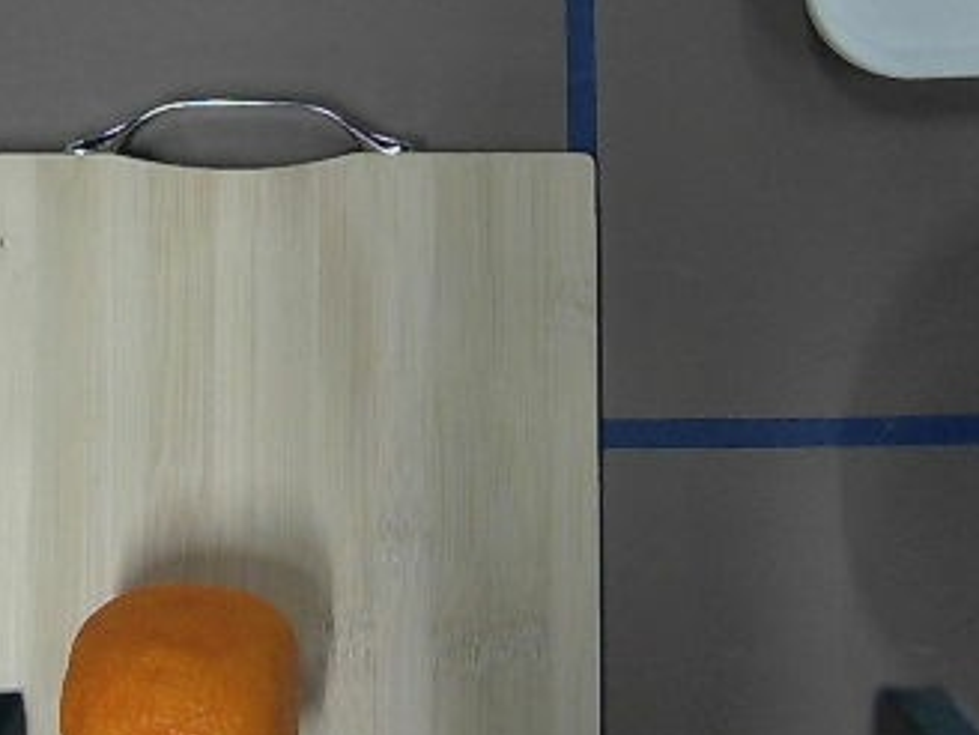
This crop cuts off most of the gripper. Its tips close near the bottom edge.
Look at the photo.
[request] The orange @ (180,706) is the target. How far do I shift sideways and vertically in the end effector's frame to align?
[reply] 5.5 cm left, then 10.1 cm down.
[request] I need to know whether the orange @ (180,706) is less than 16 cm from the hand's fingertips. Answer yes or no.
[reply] No.
